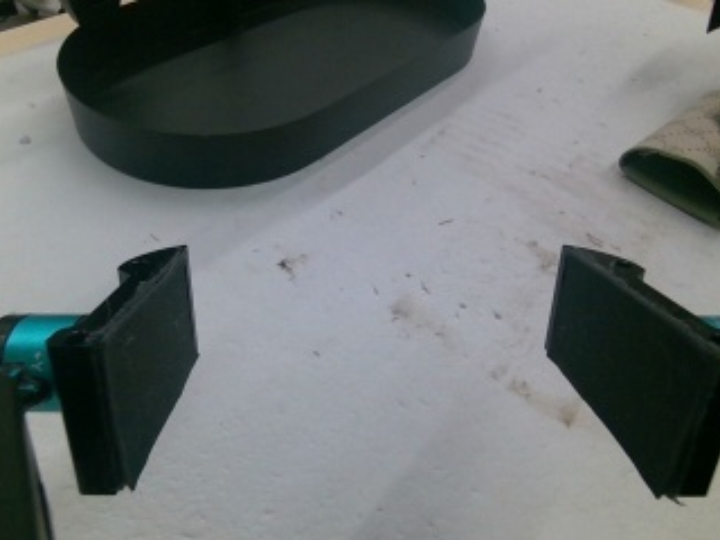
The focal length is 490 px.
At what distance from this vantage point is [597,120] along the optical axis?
321 millimetres

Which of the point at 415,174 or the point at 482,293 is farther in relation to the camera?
the point at 415,174

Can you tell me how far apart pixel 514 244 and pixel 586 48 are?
10.21 inches

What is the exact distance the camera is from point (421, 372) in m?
0.179

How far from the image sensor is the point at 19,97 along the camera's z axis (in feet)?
0.853

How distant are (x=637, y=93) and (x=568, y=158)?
0.397 ft

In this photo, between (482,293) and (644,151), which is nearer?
(482,293)

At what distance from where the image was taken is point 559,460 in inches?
6.44

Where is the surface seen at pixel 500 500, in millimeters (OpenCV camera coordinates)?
(43, 71, 152)

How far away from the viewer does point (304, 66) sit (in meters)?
0.318

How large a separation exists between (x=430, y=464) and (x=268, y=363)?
0.209ft

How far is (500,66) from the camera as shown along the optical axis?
358 millimetres

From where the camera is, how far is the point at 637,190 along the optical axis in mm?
273

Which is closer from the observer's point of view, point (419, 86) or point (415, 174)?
point (415, 174)

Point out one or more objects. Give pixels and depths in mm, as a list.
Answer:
- black oval tray [268, 86]: 296 mm
- beige patterned key pouch [712, 154]: 254 mm

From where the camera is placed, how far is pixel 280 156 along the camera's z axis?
232mm

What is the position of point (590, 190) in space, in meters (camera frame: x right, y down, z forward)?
(0.123, -0.043, 0.268)

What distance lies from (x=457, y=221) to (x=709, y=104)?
0.180m
